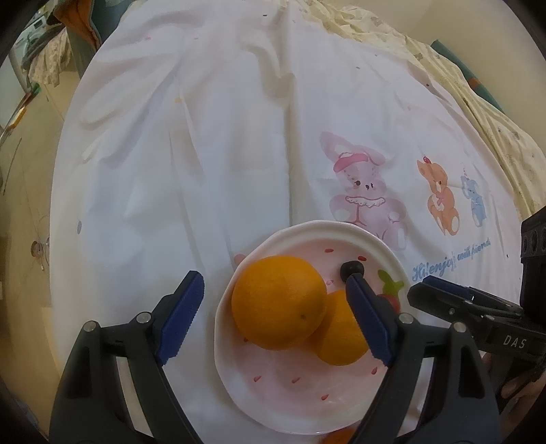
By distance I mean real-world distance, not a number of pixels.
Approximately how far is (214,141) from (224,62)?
156mm

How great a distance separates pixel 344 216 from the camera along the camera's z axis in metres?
0.21

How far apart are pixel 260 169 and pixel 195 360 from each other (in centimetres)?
17.3

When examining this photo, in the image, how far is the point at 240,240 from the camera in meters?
0.17

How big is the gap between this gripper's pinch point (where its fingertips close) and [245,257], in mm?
41

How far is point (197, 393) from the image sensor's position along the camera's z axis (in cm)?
11.2

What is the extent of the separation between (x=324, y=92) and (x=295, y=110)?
108mm

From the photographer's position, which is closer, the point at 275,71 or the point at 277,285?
the point at 277,285

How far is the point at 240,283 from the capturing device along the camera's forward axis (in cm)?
12.4

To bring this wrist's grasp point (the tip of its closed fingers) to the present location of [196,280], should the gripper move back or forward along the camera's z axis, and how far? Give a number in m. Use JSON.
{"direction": "back", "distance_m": 0.026}

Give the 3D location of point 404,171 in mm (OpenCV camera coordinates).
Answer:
(185, -69, 253)

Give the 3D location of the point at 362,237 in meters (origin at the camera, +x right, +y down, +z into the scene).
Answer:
(0.085, 0.017, 0.190)

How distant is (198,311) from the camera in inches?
5.41

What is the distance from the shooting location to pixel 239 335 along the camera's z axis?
0.14 metres

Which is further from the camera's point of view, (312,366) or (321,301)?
(312,366)

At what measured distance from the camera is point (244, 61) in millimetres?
241

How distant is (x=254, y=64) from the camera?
0.24 m

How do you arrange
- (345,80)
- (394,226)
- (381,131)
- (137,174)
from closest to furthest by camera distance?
(137,174) → (394,226) → (381,131) → (345,80)

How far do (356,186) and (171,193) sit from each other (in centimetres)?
18.9

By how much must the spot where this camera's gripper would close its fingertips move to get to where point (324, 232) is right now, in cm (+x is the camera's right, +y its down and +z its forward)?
(4.4, -2.3, 5.2)

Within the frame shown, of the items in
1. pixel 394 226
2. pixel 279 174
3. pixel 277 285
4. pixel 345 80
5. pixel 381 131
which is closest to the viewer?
pixel 277 285

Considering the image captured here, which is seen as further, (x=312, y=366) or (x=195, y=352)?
(x=312, y=366)

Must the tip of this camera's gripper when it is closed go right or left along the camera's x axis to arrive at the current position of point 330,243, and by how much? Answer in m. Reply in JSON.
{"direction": "right", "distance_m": 0.052}

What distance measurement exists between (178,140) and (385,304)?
0.20 m

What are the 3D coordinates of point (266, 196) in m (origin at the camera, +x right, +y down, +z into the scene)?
(-0.007, -0.021, 0.188)

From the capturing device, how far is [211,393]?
115 mm
